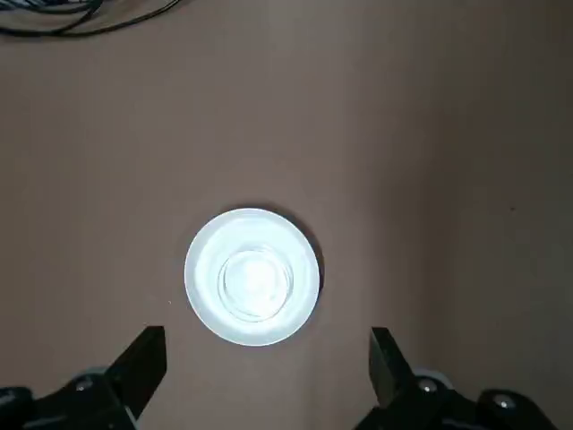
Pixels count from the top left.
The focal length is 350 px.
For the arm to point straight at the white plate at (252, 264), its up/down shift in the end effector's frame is 5.0 centimeters down.
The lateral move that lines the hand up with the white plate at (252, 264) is 4.6 centimeters to the left.
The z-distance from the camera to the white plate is 47.3 centimeters.
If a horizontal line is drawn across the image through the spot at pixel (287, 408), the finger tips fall above it.
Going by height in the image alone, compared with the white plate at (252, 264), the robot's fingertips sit lower.
